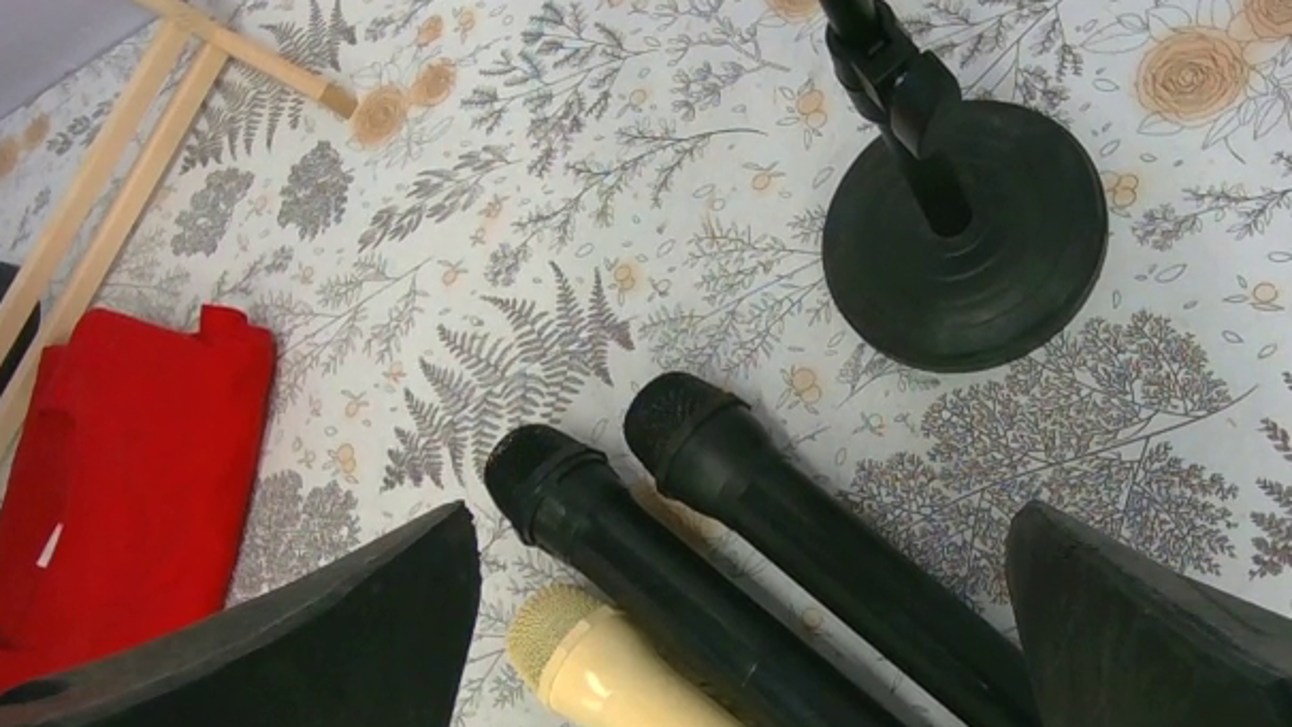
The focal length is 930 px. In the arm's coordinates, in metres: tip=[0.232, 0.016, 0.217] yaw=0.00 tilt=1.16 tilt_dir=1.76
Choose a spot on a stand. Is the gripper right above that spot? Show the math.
Stand: pixel (966, 216)
Going straight down, the gripper lands at: (981, 588)
Offset right in the picture ≈ 0.008 m
Offset up in the picture ≈ 0.136 m
Picture right, in the arm's axes = (cos(yaw), sin(yaw)) = (cos(0.00), sin(0.00)) = (1.000, 0.000)
Picture up, in the arm's axes = (-sin(yaw), cos(yaw)) = (0.000, 1.000)
Move = offset right × picture right + offset up × picture up = 0.008 × (1.000, 0.000) + 0.136 × (0.000, 1.000) = (0.008, 0.136) m
Goal = tip + move = (0.232, 0.016) + (0.008, 0.136) = (0.240, 0.152) m
Length of the move = √(0.008² + 0.136²) = 0.136 m
Lined up (within 0.02 m)? 0.136 ≥ 0.02, so no
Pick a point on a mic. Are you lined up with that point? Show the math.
Mic: pixel (702, 446)
Going straight down, the gripper lands at: (981, 588)
Offset right in the picture ≈ -0.093 m
Offset up in the picture ≈ 0.053 m
Picture right, in the arm's axes = (cos(yaw), sin(yaw)) = (cos(0.00), sin(0.00)) = (1.000, 0.000)
Picture up, in the arm's axes = (-sin(yaw), cos(yaw)) = (0.000, 1.000)
Move = offset right × picture right + offset up × picture up = -0.093 × (1.000, 0.000) + 0.053 × (0.000, 1.000) = (-0.093, 0.053) m
Goal = tip + move = (0.232, 0.016) + (-0.093, 0.053) = (0.139, 0.069) m
Length of the move = √((-0.093)² + 0.053²) = 0.107 m
Lined up (within 0.02 m)? 0.107 ≥ 0.02, so no
